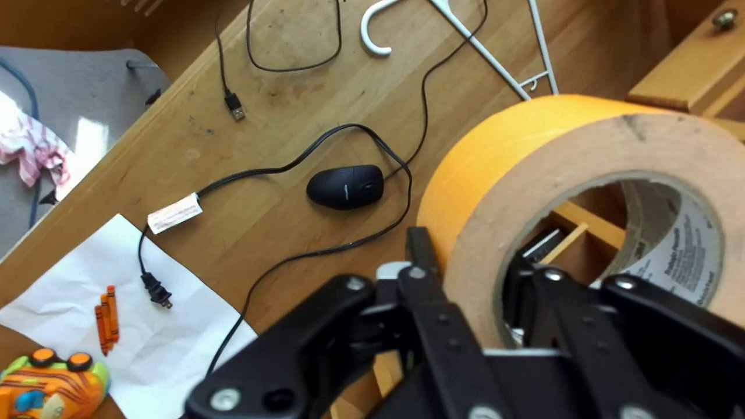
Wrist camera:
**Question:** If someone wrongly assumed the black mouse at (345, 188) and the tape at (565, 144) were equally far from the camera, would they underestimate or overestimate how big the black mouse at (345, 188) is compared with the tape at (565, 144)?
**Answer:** Underestimate

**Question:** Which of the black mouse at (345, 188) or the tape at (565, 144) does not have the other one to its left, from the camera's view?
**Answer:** The black mouse

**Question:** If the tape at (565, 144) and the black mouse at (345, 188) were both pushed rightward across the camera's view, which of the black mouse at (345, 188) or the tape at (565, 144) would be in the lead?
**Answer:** The tape

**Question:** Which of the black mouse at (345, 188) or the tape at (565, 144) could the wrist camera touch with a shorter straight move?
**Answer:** The tape

